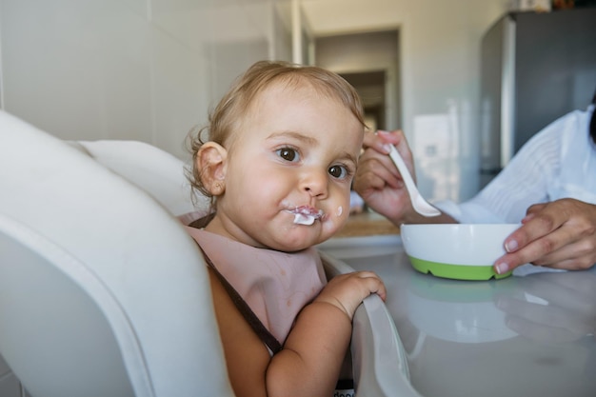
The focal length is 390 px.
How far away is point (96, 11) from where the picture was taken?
2.17ft

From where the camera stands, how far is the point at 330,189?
0.48 meters

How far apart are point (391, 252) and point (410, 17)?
2997 millimetres

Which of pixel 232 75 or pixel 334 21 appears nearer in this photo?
pixel 232 75

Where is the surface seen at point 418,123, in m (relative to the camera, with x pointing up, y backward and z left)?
(0.63, -3.27, -1.01)

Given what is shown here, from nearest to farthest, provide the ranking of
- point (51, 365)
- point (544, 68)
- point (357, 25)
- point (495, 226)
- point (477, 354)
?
point (51, 365) < point (477, 354) < point (495, 226) < point (544, 68) < point (357, 25)

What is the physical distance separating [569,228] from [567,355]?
0.33 metres

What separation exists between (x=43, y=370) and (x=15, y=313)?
5 centimetres

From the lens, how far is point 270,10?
1997 mm

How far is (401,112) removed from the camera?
11.1ft

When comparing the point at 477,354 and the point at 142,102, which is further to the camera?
the point at 142,102

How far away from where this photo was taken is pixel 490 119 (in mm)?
2777

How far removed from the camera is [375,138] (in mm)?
744

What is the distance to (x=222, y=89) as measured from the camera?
1.29 metres

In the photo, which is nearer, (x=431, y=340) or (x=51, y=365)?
(x=51, y=365)

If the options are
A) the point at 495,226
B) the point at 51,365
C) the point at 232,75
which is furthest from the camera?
the point at 232,75

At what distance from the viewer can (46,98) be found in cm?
56

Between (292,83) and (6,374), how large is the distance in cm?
52

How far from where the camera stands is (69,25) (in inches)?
23.7

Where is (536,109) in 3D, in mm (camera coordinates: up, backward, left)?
(542, -2375, -1459)

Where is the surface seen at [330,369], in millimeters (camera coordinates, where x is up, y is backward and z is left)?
(-167, -379, -32)

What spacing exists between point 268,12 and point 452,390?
6.58ft

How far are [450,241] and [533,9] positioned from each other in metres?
2.62
